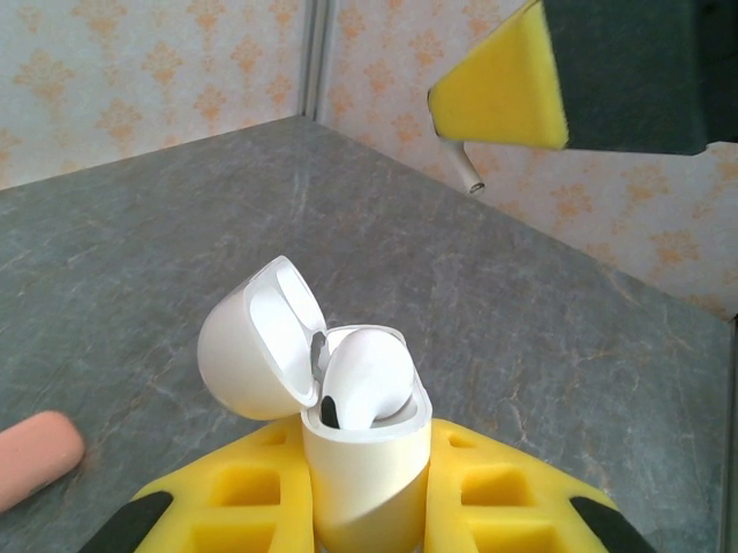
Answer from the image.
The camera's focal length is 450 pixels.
Could you check which is nearer to the camera, the open charging case at 360,455 or the spot at 141,464? The open charging case at 360,455
Give the depth of the spot at 363,235 relative to the camera. About 53.8 cm
Distance of the spot at 391,17 from camera < 160 cm? Yep
At what distance from the camera does the spot at 540,129 appear? About 11.5 cm
Tell me how far into the scene the spot at 586,247 sits, measured from the camera. About 65.1 cm
What's the depth of the spot at 328,163 in this frame? About 66.7 cm
